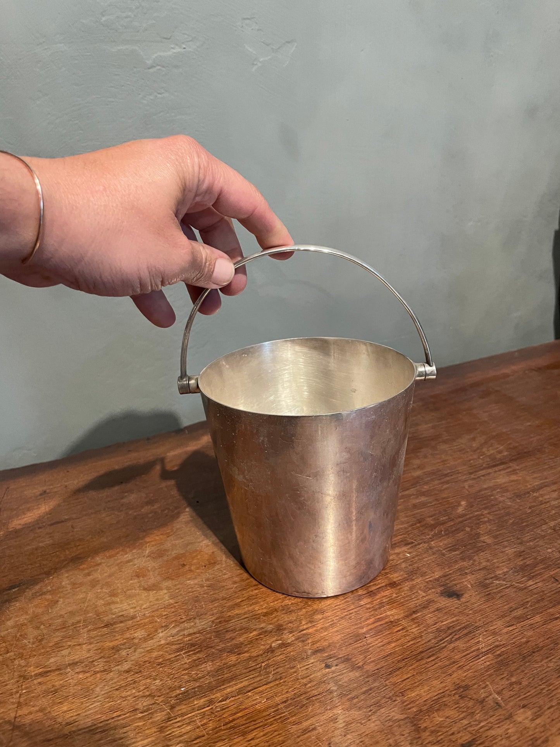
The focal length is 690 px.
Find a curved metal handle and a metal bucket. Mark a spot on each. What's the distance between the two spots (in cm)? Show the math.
Curved metal handle: pixel (193, 381), depth ≈ 42.0 cm
Metal bucket: pixel (310, 449), depth ≈ 36.8 cm
Gap across the image ≈ 7.8 cm
Depth gap = 42.0 − 36.8 = 5.2 cm
Distance = √(gap across the image² + depth gap²) = √(7.8² + 5.2²) = 9.4 cm
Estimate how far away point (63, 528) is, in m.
0.489
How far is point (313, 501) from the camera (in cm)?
38.2
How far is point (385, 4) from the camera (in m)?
0.601
